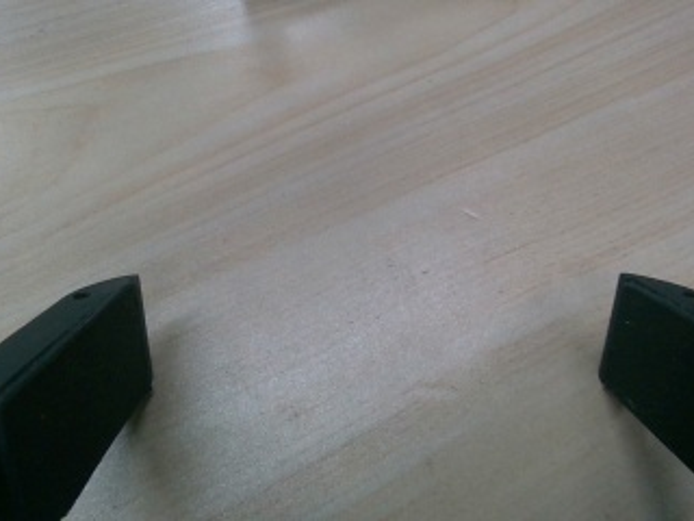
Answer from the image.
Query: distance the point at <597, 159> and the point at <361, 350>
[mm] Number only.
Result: 104
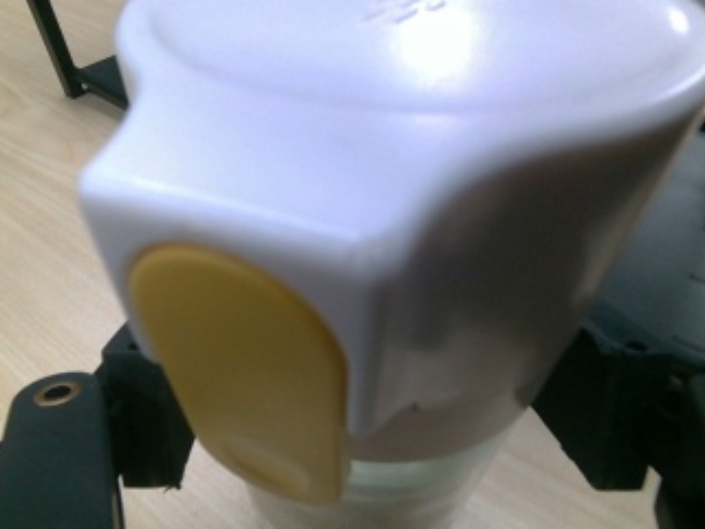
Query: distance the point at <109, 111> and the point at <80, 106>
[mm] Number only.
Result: 21
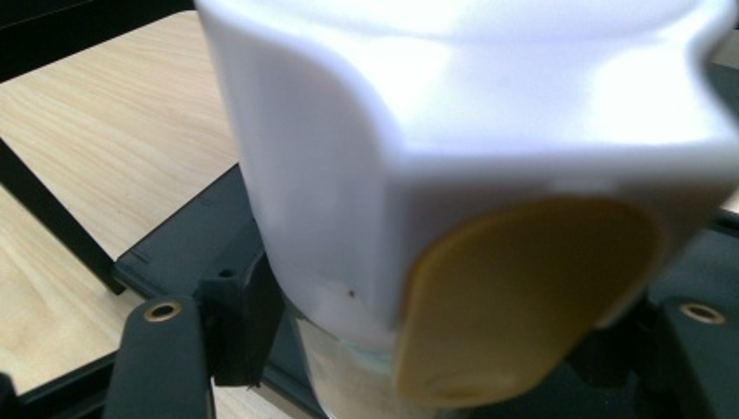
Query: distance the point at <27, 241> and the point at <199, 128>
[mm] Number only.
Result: 124
